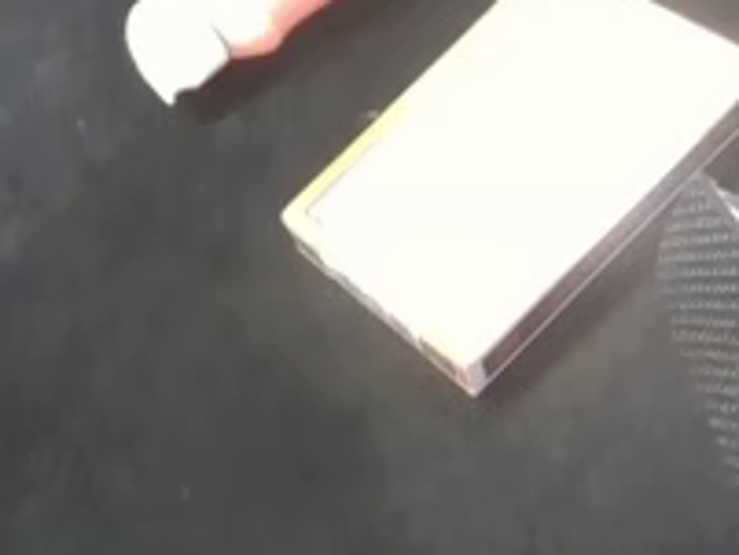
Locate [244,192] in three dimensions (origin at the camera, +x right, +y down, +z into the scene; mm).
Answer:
(-34, -23, 319)

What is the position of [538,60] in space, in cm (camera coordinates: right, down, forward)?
(3.8, -5.1, 29.5)

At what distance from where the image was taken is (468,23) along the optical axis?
12.80 inches

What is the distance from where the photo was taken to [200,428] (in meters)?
0.291

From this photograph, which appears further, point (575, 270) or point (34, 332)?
point (34, 332)

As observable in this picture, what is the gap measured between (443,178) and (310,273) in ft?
0.137

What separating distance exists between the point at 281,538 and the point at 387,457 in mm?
30

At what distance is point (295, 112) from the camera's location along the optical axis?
1.069 feet

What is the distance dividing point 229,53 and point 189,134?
2.5cm

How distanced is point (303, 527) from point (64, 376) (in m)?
0.078

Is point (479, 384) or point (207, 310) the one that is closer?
point (479, 384)

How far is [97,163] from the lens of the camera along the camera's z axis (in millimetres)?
334

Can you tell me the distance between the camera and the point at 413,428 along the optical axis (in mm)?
279

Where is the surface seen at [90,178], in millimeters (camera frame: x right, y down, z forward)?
(-80, -28, 333)

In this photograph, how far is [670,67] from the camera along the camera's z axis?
0.286m

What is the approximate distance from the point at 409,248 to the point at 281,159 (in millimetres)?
56

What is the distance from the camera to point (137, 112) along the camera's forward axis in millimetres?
339

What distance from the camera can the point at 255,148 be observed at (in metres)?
0.324

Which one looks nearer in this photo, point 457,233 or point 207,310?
point 457,233

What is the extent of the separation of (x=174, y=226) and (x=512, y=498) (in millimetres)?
115

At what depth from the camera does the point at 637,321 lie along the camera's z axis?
27.8 cm
